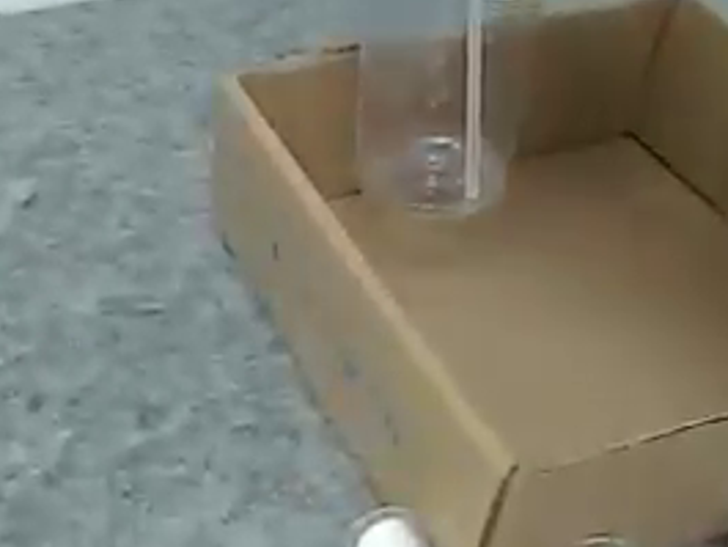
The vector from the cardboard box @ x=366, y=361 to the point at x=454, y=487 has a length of forty-seven millimetres.
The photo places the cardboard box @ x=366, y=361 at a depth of three hundred twenty-four millimetres.
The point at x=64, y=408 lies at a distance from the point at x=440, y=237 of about one hundred forty-six millimetres.
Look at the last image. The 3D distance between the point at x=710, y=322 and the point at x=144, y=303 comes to one hundred seventy-eight millimetres.
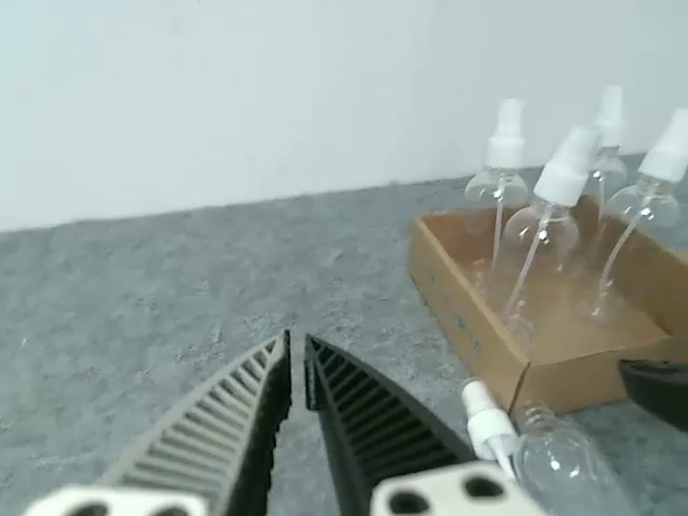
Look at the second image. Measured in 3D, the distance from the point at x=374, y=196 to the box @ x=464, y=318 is two hundred thirty-two millimetres.
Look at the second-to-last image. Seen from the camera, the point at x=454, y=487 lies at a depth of two hundred ninety-two millimetres.
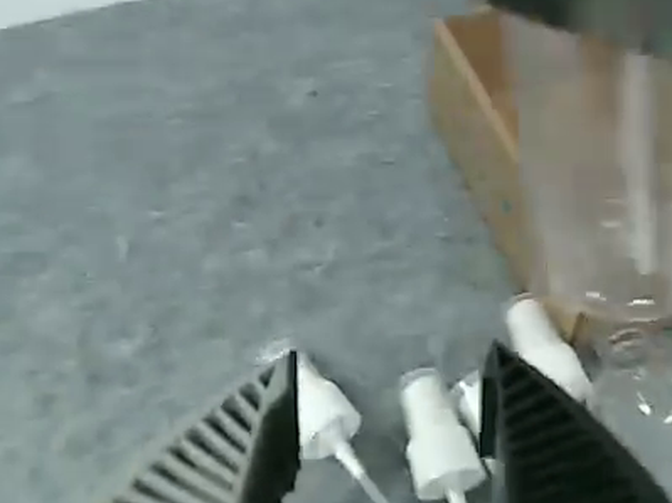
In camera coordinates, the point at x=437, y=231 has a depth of three hundred thirty-two millimetres.
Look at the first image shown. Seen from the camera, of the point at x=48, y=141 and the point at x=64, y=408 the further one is the point at x=48, y=141.
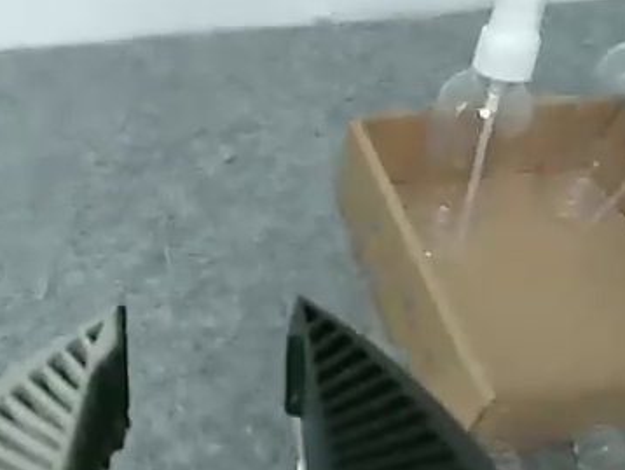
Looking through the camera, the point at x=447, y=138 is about three hundred fifty-eight millimetres away.
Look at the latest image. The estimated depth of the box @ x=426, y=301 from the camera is three hundred twenty-eight millimetres.
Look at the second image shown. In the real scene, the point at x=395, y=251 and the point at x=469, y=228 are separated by eighty-nine millimetres, point to point.
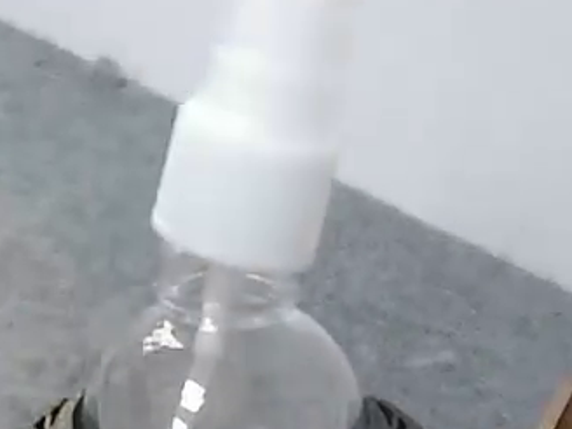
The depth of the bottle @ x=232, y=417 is ninety-nine millimetres.
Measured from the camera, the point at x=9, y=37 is six hundred one millimetres away.
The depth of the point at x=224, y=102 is eighty-nine millimetres.
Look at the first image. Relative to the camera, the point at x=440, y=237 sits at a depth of four hundred thirty millimetres.
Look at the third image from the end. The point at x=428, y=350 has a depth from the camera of two hundred ninety-five millimetres.
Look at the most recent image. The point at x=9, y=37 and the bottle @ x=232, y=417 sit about five hundred sixty-five millimetres from each other.
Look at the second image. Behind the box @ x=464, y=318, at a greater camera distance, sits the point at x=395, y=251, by one hundred nineteen millimetres.
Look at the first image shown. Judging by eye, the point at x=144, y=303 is three hundred eighty-eight millimetres from the camera.
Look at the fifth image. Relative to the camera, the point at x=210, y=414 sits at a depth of ninety-nine millimetres.
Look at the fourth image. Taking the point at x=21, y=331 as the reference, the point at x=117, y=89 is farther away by one hundred fourteen millimetres.
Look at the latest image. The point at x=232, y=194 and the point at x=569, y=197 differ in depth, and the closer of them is the point at x=232, y=194.
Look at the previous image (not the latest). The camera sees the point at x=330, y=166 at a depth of four hundred thirty-eight millimetres.
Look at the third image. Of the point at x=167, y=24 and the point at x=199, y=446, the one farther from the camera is the point at x=167, y=24.
